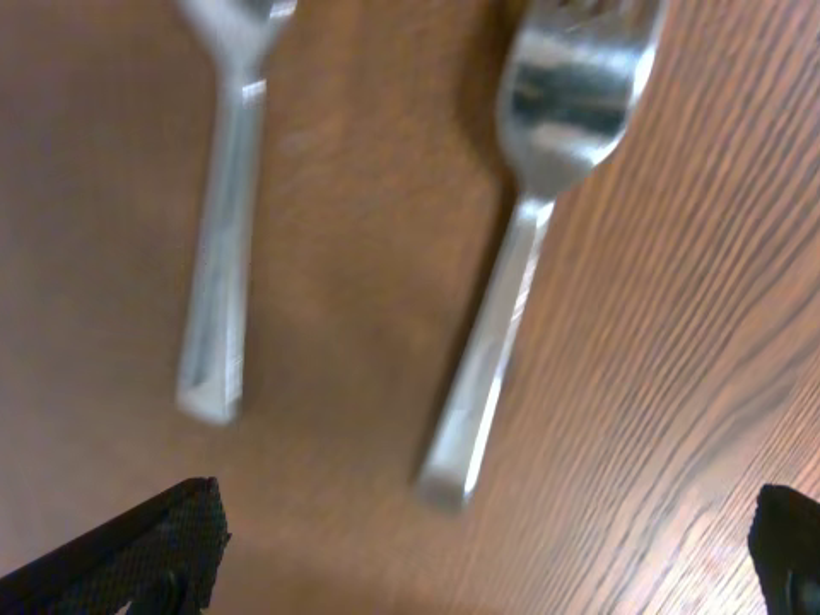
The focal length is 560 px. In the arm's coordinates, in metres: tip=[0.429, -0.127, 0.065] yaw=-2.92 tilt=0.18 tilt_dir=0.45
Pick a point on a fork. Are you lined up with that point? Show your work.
Fork: at (578, 69)
Where the gripper would land: (528, 317)
Error right in the picture ≈ 0.009 m
Error up in the picture ≈ 0.066 m
Picture right, in the arm's axes = (cos(yaw), sin(yaw)) = (cos(-2.92), sin(-2.92)) = (-0.976, -0.220)
Picture up, in the arm's axes = (-sin(yaw), cos(yaw)) = (0.220, -0.976)
Move = error right * picture right + error up * picture up = 0.009 * (-0.976, -0.220) + 0.066 * (0.220, -0.976) = (0.006, -0.066) m
Target = tip + move = (0.429, -0.127) + (0.006, -0.066) = (0.435, -0.193) m
Distance to move = sqrt(0.006^2 + (-0.066)^2) = 0.066 m
Lined up (within 0.02 m)? 0.066 >= 0.02, so no
